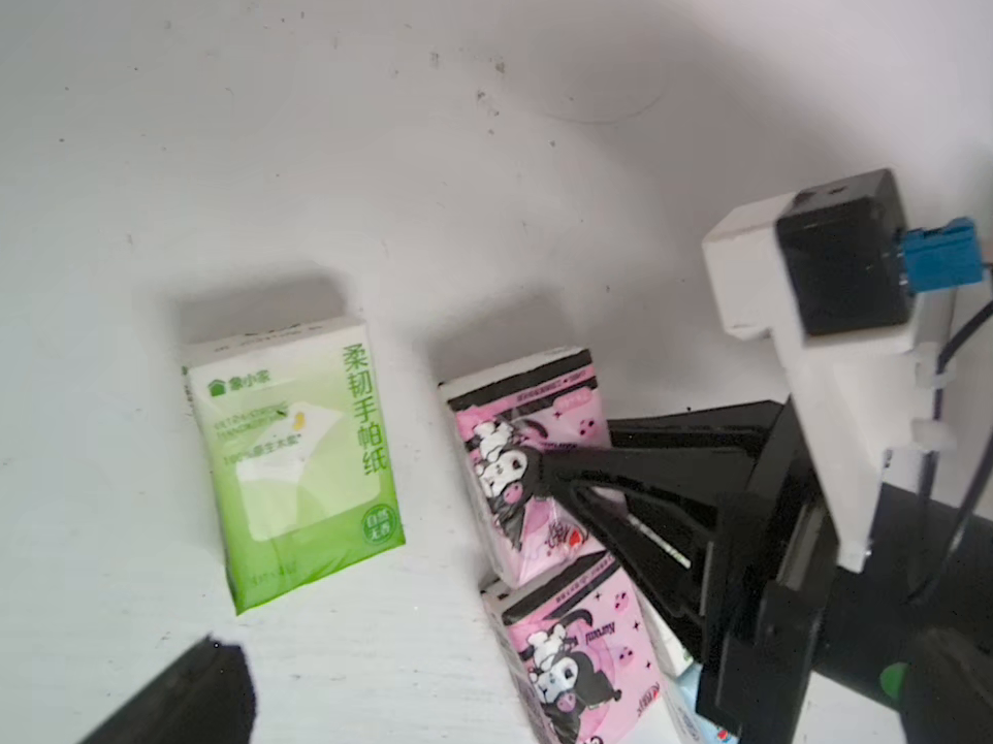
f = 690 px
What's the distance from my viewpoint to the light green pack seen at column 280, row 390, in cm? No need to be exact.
21 cm.

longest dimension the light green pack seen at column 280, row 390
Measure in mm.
73 mm.

